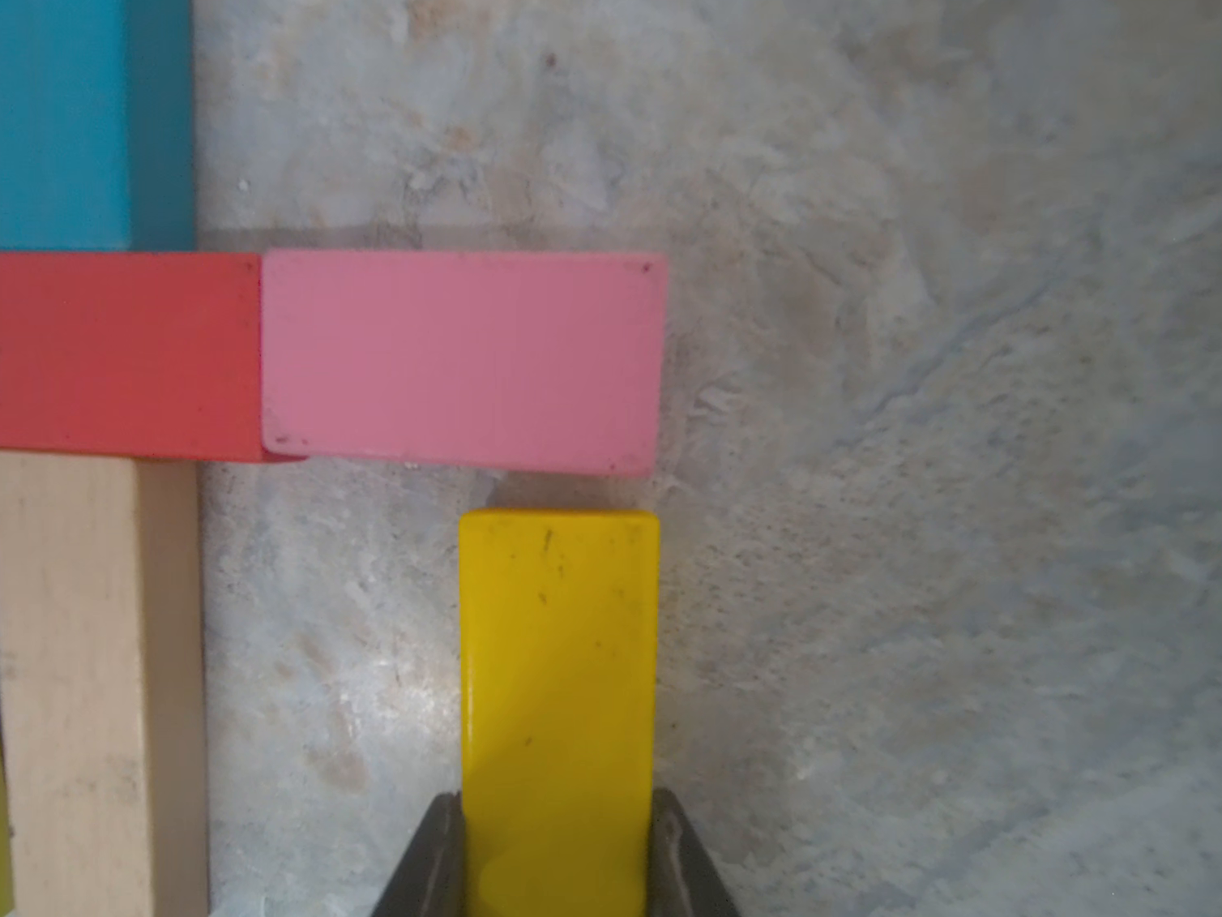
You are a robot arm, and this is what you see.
distance between the teal block located at (79, 91) and the pink block located at (435, 357) - 68 mm.
camera range to the plain wood block located at (95, 523) - 93 mm.
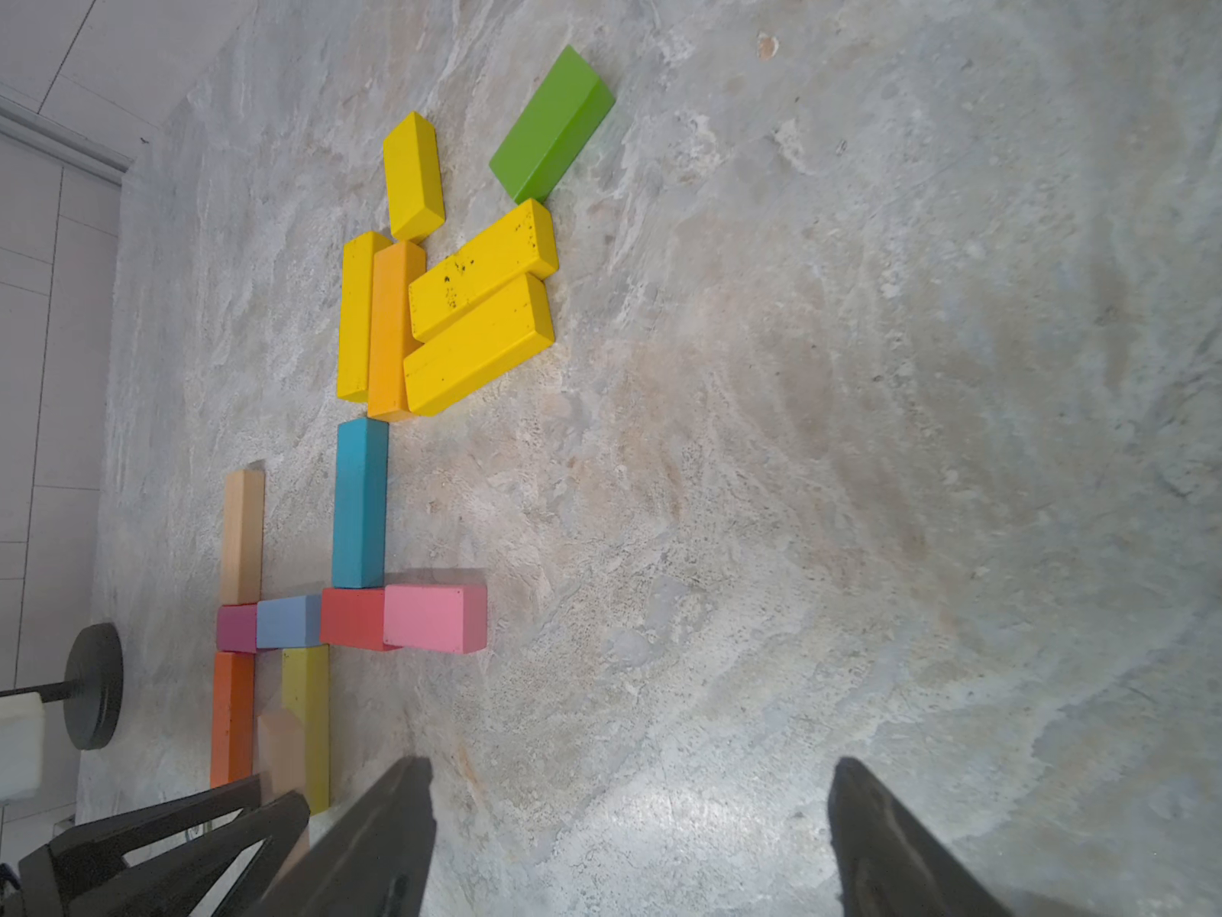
distance between the pink block located at (434, 616) and the teal block located at (358, 542) - 74 mm.
camera range to the teal block located at (358, 542) - 287 mm.
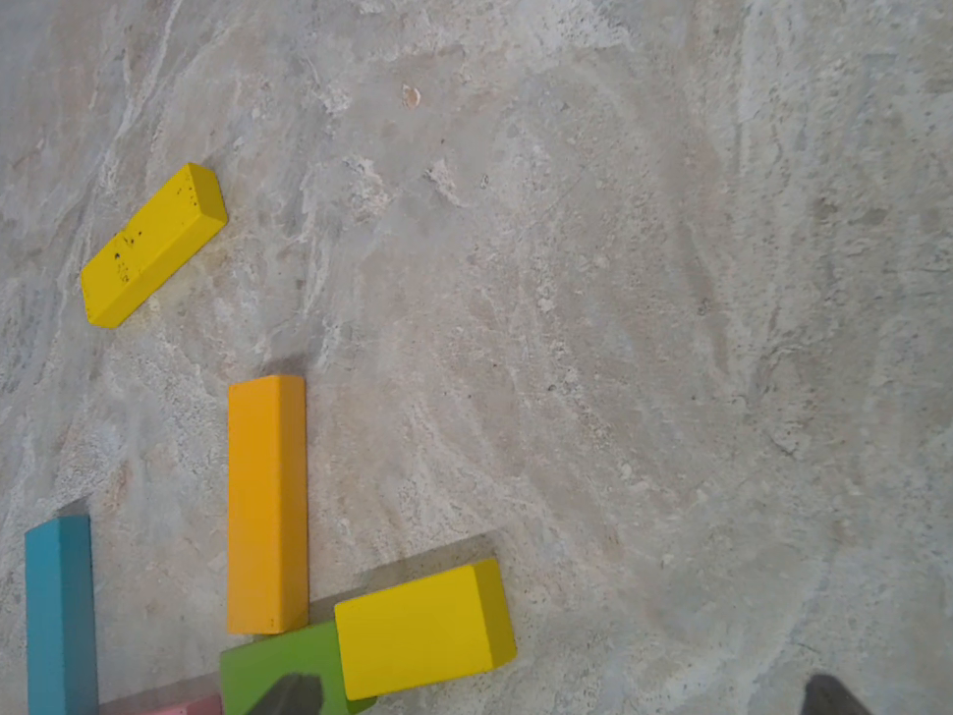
distance between the green block located at (302, 652) and the long yellow block located at (262, 403) - 88 mm.
camera range to the long yellow block located at (262, 403) - 264 mm.
